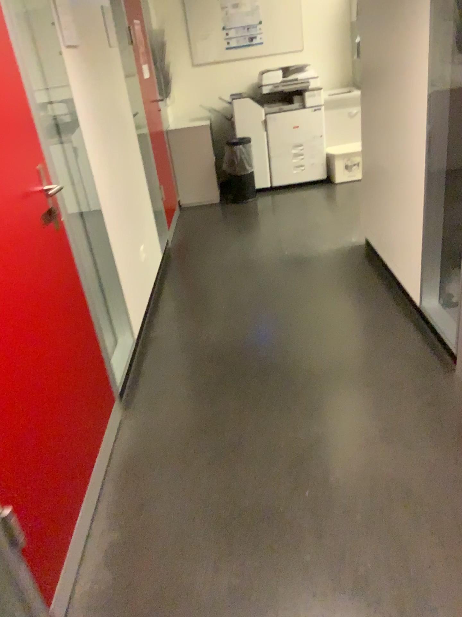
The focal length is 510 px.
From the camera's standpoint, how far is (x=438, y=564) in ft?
4.84

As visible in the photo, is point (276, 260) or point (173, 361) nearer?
point (173, 361)

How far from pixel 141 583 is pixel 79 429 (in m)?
0.55

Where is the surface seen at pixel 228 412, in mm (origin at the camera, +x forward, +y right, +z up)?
(2223, -6, -482)

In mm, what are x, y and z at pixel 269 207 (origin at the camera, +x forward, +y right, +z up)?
(4949, 386, 918)

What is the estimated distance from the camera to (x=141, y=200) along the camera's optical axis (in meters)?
3.43

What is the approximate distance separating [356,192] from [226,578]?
4.08 meters

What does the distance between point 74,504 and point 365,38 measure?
9.22 feet

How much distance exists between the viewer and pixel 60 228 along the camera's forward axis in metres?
1.87

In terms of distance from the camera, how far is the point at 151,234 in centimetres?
364

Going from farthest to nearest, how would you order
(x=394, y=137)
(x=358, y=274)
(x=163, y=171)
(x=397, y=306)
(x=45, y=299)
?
1. (x=163, y=171)
2. (x=358, y=274)
3. (x=397, y=306)
4. (x=394, y=137)
5. (x=45, y=299)

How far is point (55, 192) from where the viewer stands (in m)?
1.83

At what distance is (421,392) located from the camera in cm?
217

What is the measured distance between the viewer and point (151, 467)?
6.49 ft

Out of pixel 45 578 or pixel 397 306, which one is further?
pixel 397 306

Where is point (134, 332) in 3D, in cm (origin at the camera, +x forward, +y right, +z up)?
(272, -51, -16)

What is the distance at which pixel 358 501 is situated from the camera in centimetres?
171

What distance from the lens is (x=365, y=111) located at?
121 inches

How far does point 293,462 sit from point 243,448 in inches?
8.5

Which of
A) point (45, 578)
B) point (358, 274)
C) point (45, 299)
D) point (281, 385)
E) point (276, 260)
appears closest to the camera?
point (45, 578)

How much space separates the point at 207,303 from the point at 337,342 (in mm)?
931

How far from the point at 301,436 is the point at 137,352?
1.05 m

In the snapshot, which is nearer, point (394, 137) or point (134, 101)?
point (394, 137)
